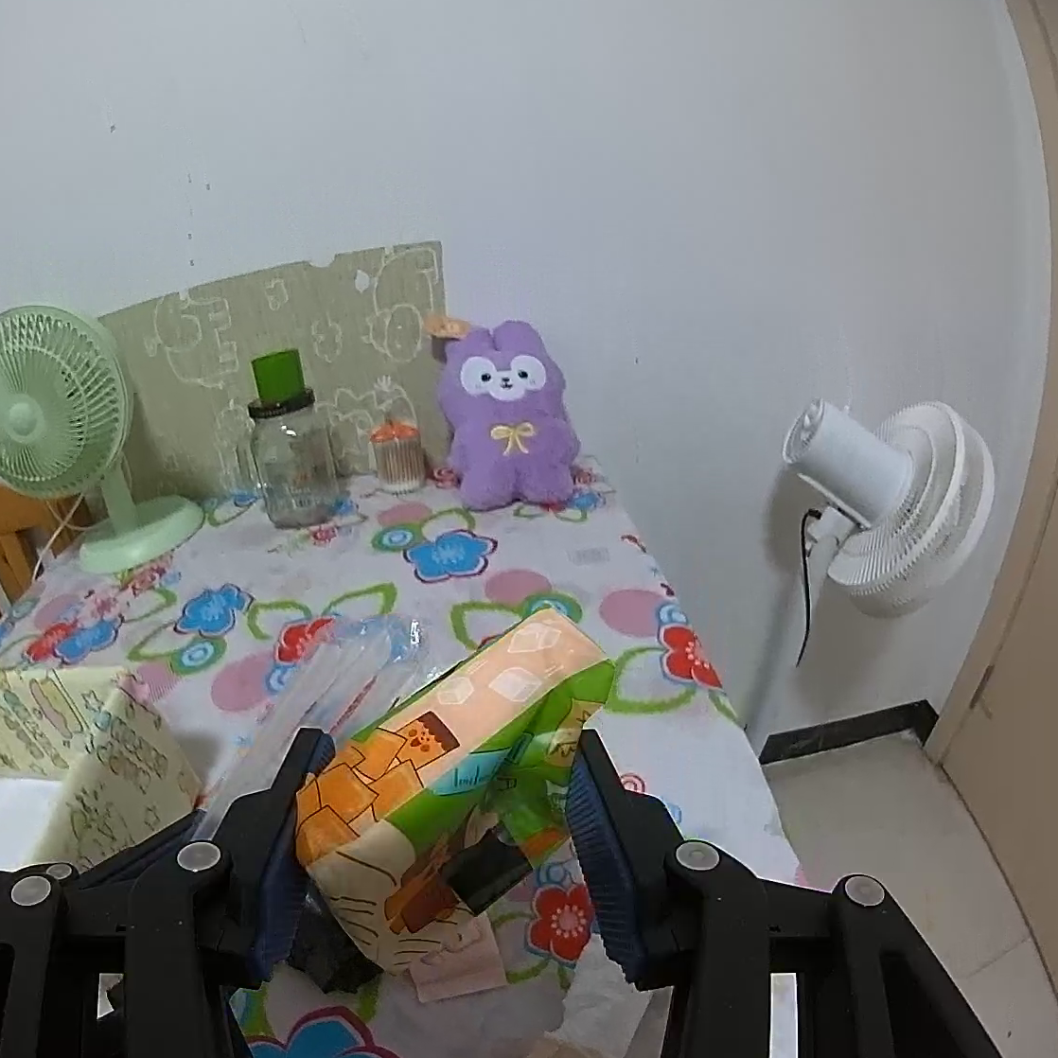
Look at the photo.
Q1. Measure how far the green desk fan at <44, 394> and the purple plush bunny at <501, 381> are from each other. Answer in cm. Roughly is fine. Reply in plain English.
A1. Measured point to point, the green desk fan at <44, 394> and the purple plush bunny at <501, 381> are 47 centimeters apart.

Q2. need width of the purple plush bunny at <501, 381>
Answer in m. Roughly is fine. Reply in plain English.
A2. To grasp the purple plush bunny at <501, 381>, the gripper must open about 0.12 meters.

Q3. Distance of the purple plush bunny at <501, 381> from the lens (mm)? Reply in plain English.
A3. In camera coordinates, the purple plush bunny at <501, 381> has a depth of 587 millimeters.

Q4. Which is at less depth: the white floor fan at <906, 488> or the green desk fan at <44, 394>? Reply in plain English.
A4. Looking at the white floor fan at <906, 488> and the green desk fan at <44, 394>, what sits nearer the lens is the green desk fan.

